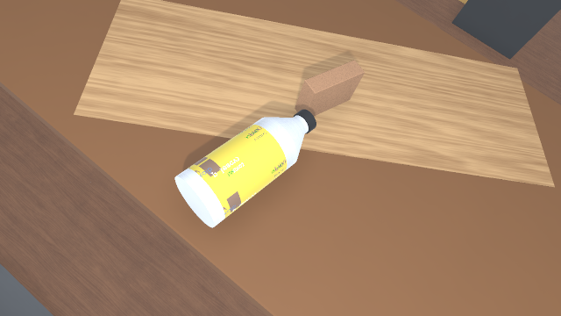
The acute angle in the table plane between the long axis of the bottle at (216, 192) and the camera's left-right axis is 43°.
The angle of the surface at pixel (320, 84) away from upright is 89°.
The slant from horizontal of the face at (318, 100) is 90°.
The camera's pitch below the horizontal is 60°.
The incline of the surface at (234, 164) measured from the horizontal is 6°.
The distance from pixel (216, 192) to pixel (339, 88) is 230 mm.
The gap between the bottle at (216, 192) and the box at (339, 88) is 16 mm.
